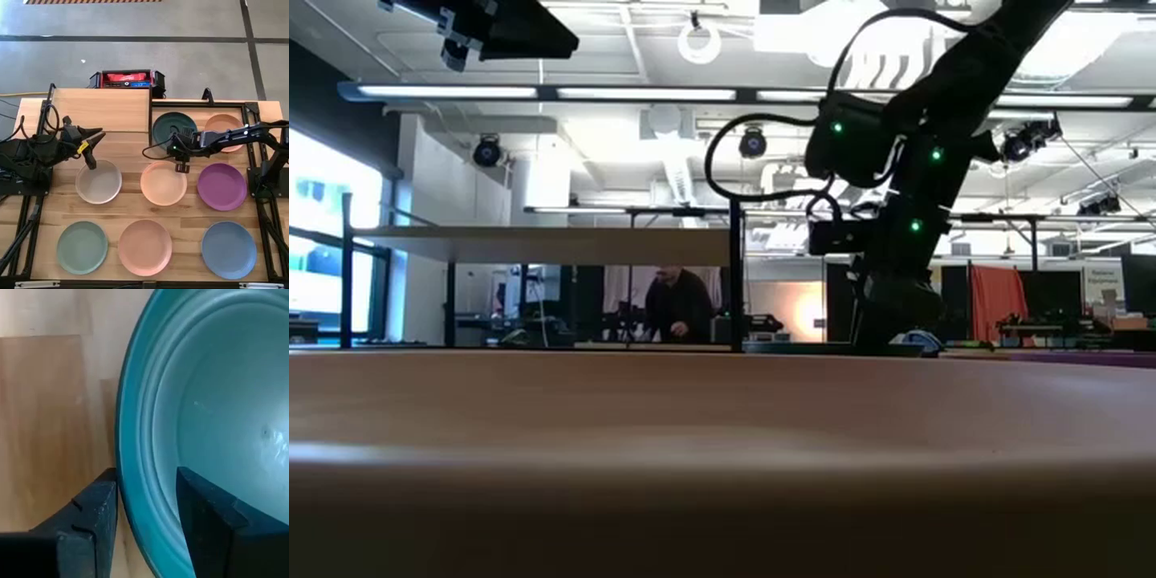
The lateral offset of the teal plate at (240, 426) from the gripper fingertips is 4.9 centimetres right.
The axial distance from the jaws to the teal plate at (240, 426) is 3.1 centimetres.
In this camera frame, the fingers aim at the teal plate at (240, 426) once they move up.
